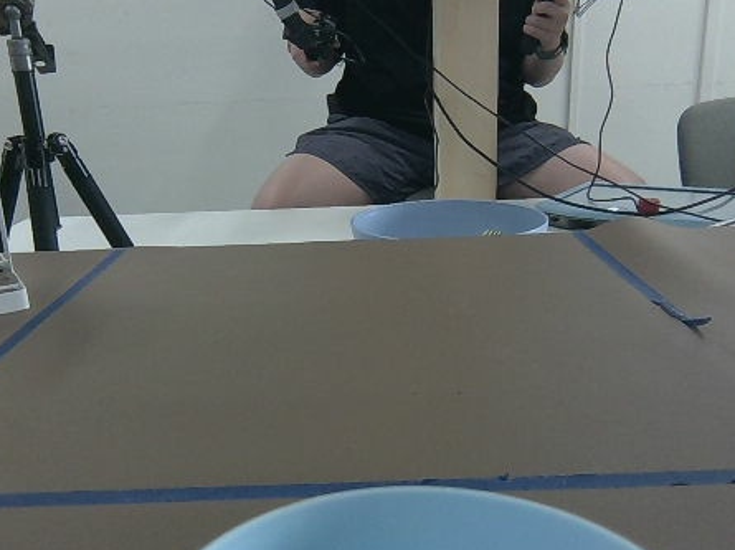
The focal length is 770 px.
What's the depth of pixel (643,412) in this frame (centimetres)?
34.8 cm.
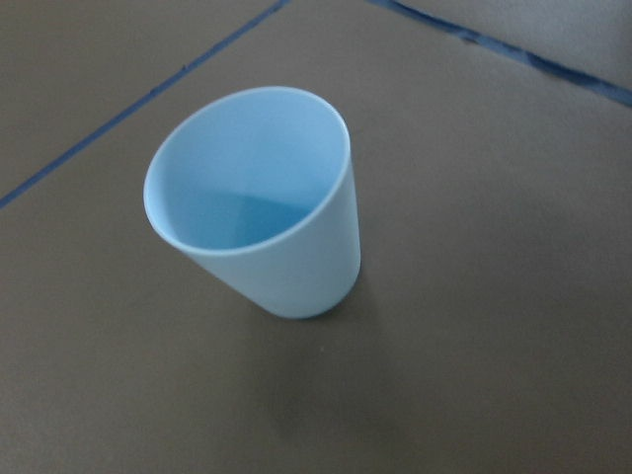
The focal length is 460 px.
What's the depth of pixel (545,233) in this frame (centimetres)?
21.4 cm.
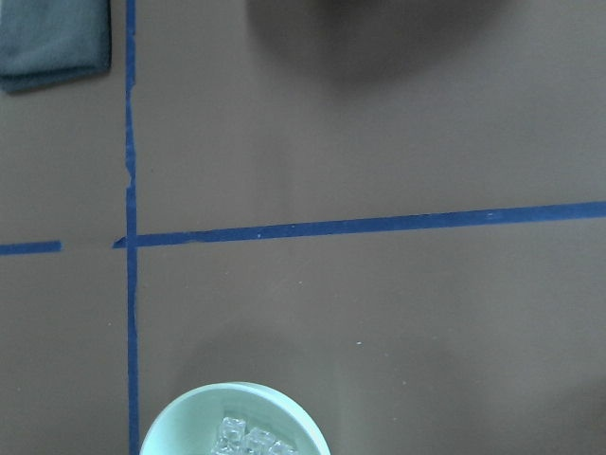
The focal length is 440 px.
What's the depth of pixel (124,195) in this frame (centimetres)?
37.2 cm.
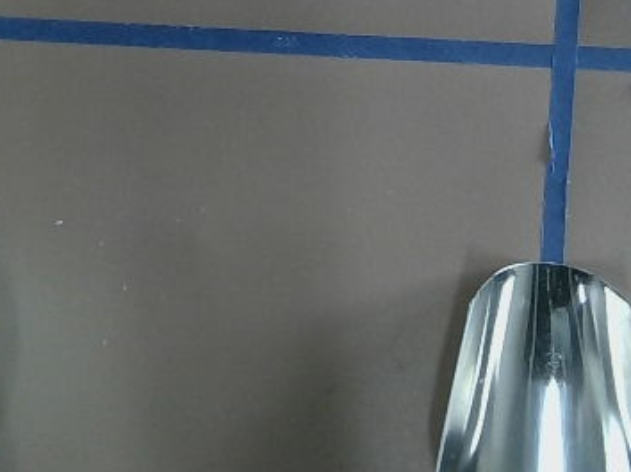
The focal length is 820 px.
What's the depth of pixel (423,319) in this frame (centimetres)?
36.2 cm.
